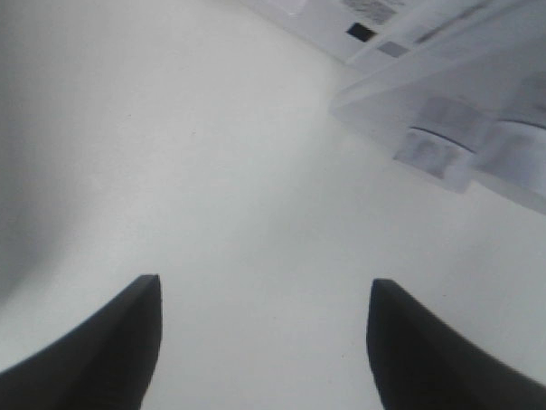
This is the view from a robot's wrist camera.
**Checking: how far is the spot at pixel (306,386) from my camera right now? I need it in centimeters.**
Looks like 33.5 centimeters.

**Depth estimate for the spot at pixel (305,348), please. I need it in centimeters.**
Around 33.2 centimeters.

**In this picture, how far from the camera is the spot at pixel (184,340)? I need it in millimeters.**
The camera is 327 millimeters from the spot at pixel (184,340).

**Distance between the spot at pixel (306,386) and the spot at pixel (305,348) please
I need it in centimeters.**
Around 2.8 centimeters.

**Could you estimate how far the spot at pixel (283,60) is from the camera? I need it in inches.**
Its depth is about 12.0 inches.

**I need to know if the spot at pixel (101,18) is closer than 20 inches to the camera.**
Yes.

